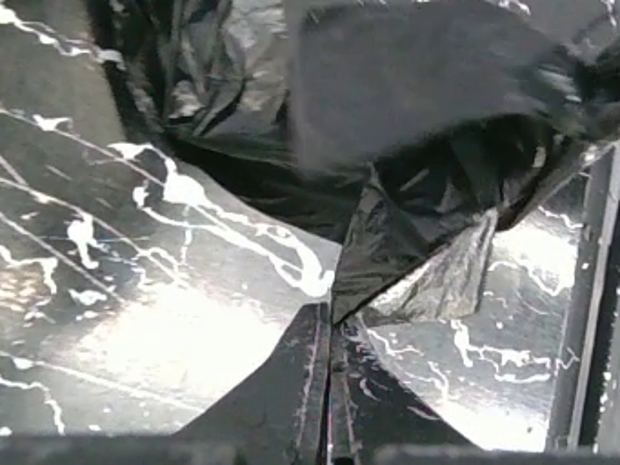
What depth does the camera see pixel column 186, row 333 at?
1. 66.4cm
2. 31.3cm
2. 31.3cm
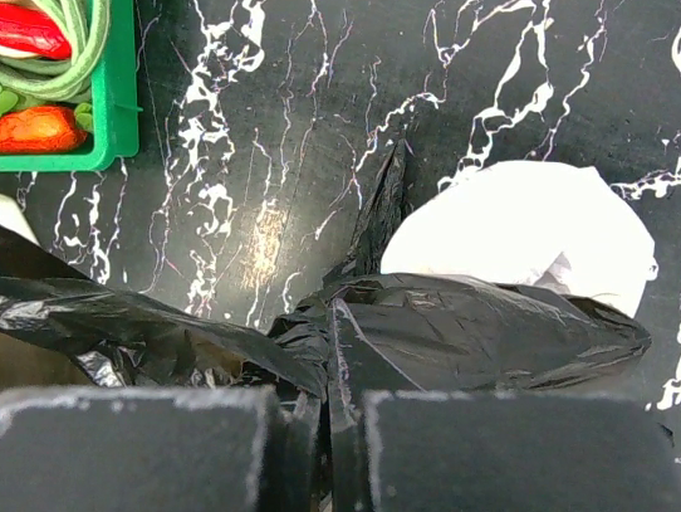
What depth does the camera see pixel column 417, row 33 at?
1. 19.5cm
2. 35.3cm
2. 35.3cm
